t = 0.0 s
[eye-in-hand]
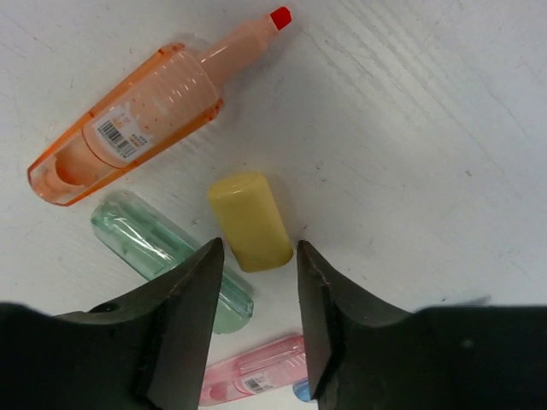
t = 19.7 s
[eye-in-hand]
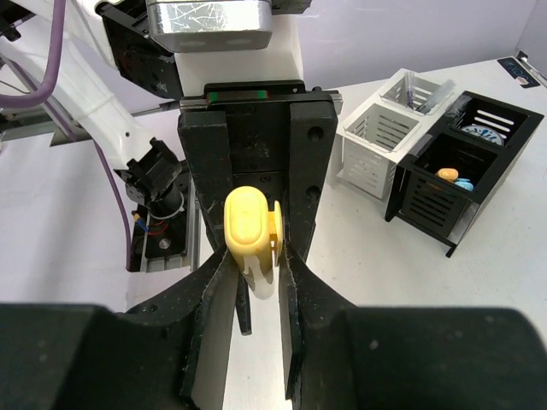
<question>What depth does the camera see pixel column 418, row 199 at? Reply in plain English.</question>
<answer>Pixel column 418, row 199 is at a depth of 46 cm.</answer>
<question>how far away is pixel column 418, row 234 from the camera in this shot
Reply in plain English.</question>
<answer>The camera sees pixel column 418, row 234 at a depth of 51 cm.</answer>
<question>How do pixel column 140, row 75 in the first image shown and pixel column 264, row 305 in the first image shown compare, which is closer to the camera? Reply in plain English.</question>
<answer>Of pixel column 140, row 75 in the first image shown and pixel column 264, row 305 in the first image shown, the one in front from the camera's view is pixel column 140, row 75 in the first image shown.</answer>
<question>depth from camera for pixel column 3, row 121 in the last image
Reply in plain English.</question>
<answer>Pixel column 3, row 121 in the last image is at a depth of 86 cm.</answer>
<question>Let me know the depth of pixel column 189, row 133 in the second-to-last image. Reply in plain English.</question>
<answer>Pixel column 189, row 133 in the second-to-last image sits 12 cm from the camera.</answer>
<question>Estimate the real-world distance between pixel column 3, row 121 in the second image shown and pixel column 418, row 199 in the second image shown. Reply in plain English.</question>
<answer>Pixel column 418, row 199 in the second image shown lies at a distance from pixel column 3, row 121 in the second image shown of about 101 cm.</answer>
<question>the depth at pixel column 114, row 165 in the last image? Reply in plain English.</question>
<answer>From where the picture was taken, pixel column 114, row 165 in the last image is about 48 cm away.</answer>
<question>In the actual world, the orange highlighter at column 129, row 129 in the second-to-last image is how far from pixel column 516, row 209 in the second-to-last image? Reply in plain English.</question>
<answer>A straight line from the orange highlighter at column 129, row 129 in the second-to-last image to pixel column 516, row 209 in the second-to-last image would be 15 cm long.</answer>
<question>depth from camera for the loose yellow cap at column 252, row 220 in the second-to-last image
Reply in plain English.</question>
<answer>Relative to the camera, the loose yellow cap at column 252, row 220 in the second-to-last image sits at a depth of 13 cm.</answer>
